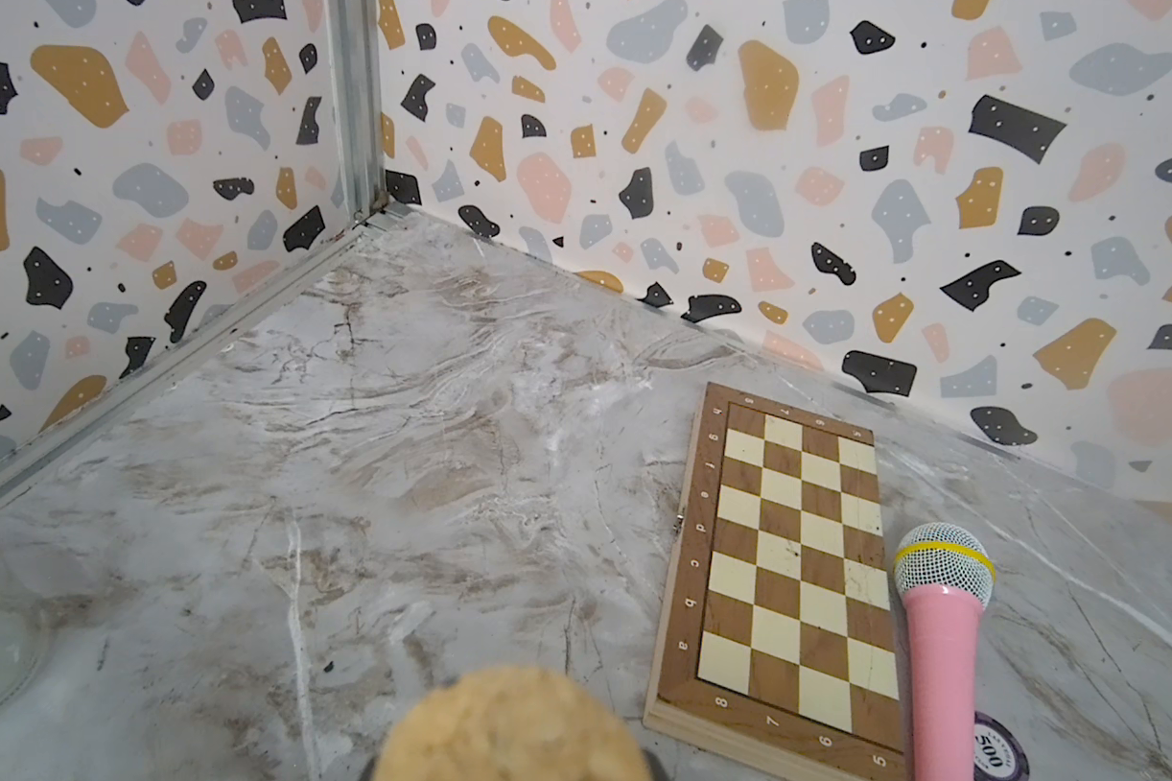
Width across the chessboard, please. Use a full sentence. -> The estimated width of the chessboard is 0.125 m.
